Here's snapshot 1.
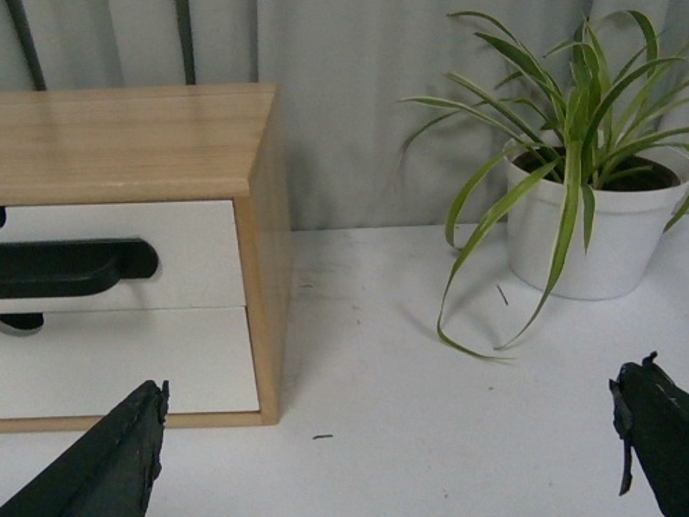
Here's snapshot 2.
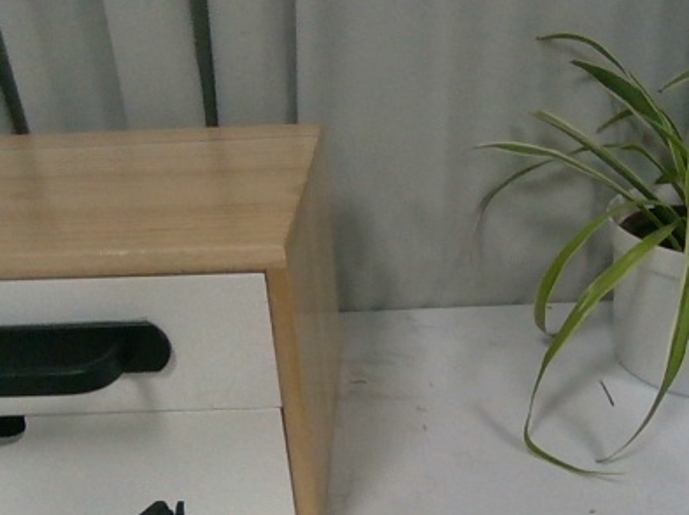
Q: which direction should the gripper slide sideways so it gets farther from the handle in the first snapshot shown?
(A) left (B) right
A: (B) right
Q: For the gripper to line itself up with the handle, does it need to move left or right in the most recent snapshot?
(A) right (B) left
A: (B) left
